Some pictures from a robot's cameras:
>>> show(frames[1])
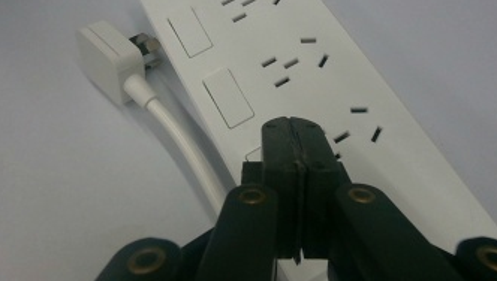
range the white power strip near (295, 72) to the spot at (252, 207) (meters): 0.102
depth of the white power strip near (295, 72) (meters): 0.156
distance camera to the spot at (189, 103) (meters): 0.183
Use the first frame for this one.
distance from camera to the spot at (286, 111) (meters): 0.151
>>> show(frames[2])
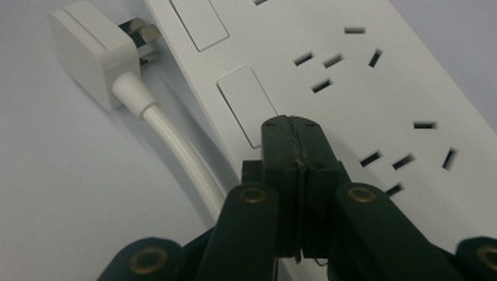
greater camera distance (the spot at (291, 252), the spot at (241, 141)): spot at (241, 141)
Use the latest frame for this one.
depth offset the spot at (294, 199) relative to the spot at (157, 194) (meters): -0.061
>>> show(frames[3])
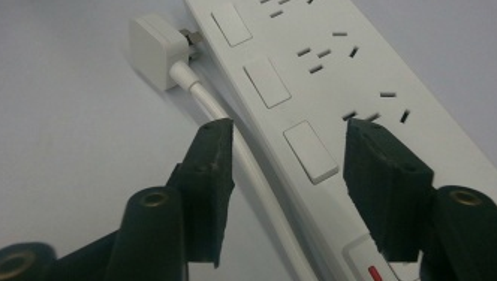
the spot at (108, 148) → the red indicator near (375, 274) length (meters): 0.154
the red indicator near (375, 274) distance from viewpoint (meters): 0.130
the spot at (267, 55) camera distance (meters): 0.175
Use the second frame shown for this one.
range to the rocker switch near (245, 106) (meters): 0.117
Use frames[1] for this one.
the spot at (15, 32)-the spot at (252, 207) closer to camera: spot at (252, 207)
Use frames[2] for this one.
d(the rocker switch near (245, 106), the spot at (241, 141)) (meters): 0.013
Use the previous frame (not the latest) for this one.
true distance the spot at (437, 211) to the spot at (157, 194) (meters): 0.105
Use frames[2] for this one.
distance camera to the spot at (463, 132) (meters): 0.109
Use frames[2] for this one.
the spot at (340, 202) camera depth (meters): 0.068
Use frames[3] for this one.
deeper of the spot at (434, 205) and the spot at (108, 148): spot at (108, 148)
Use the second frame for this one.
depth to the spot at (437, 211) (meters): 0.104
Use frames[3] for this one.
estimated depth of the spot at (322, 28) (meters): 0.177
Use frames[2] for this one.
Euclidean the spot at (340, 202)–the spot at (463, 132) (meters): 0.070
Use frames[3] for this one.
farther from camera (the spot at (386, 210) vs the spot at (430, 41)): spot at (430, 41)
